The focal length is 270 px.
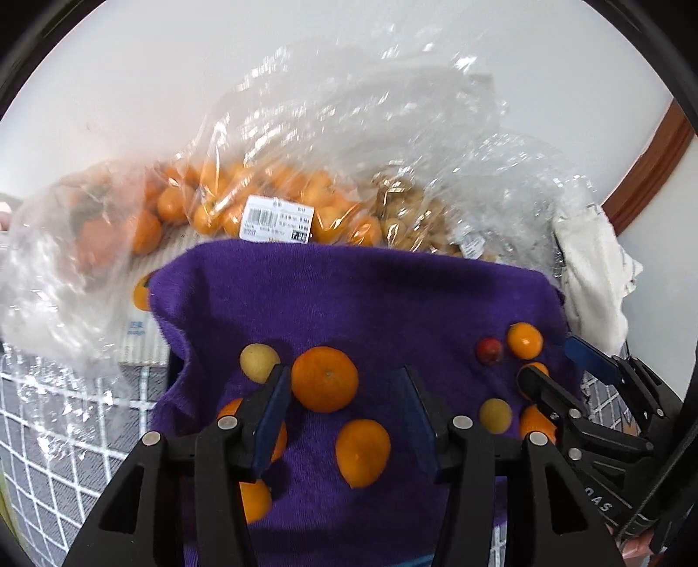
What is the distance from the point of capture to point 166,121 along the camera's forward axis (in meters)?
0.162

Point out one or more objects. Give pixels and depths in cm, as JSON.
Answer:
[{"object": "pale yellow fruit", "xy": [258, 361], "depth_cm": 13.5}, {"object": "large mandarin", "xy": [325, 379], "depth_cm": 12.8}, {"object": "purple towel", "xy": [371, 297], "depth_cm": 17.5}, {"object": "white barcode price label", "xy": [278, 223], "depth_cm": 18.6}]

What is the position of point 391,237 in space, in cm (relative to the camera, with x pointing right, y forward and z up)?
(3.7, 21.1, 5.3)

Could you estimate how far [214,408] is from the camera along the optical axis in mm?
131

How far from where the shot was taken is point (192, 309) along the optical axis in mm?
138

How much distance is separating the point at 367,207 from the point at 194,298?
14.5cm

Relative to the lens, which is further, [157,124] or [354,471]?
[157,124]

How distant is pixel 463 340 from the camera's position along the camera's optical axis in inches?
7.27

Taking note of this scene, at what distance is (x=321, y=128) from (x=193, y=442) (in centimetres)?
23.5

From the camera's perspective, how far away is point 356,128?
0.660 ft

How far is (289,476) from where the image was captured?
0.122m

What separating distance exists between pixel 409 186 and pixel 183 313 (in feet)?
0.644

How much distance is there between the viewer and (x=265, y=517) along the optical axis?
0.352 ft

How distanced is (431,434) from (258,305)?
124 mm

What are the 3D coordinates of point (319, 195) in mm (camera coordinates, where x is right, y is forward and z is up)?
(-19, 192, 82)

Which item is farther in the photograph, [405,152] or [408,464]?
[405,152]

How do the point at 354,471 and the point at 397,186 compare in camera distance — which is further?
the point at 397,186

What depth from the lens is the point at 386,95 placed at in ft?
0.602
